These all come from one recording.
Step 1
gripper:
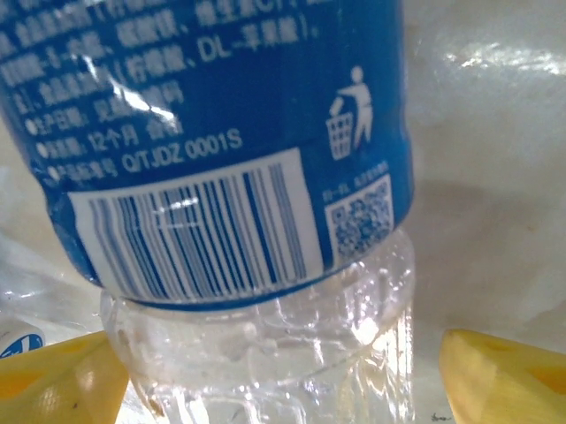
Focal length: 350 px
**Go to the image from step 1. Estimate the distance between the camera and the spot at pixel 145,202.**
The distance between the lens and the spot at pixel 145,202 is 5.1 cm.

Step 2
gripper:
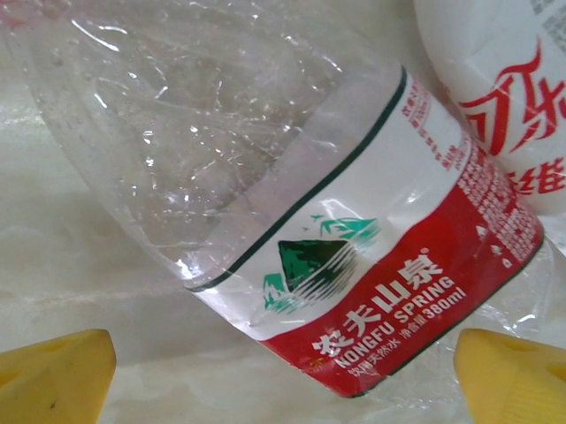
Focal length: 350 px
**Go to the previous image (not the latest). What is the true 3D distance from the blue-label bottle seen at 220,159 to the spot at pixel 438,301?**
In the real scene, the blue-label bottle seen at 220,159 and the spot at pixel 438,301 are separated by 9.0 cm, point to point.

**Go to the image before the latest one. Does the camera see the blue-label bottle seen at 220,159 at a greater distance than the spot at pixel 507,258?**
Nope

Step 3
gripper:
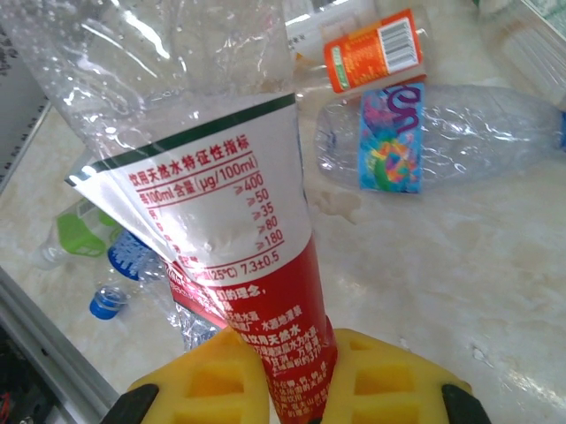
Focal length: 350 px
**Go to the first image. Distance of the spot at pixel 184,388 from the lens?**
Looking through the camera, the spot at pixel 184,388 is about 8.6 cm away.

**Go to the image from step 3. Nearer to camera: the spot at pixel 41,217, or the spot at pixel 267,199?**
Of the two, the spot at pixel 41,217 and the spot at pixel 267,199, the one nearest the camera is the spot at pixel 267,199.

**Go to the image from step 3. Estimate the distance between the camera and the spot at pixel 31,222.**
The spot at pixel 31,222 sits 49.7 cm from the camera.

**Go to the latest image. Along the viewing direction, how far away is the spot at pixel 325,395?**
From the look of it, the spot at pixel 325,395 is 6.0 cm from the camera.

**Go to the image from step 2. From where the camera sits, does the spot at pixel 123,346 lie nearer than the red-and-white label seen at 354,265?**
Nope

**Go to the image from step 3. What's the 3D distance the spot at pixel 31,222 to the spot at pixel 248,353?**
The segment joining the spot at pixel 31,222 and the spot at pixel 248,353 has a length of 55.3 cm.

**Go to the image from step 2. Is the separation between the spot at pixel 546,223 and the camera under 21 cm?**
Yep

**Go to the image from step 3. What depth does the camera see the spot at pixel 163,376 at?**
Seen from the camera, the spot at pixel 163,376 lies at a depth of 6.6 cm.

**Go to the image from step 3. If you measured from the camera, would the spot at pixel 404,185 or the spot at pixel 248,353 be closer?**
Between the spot at pixel 404,185 and the spot at pixel 248,353, the one that comes first in depth is the spot at pixel 248,353.

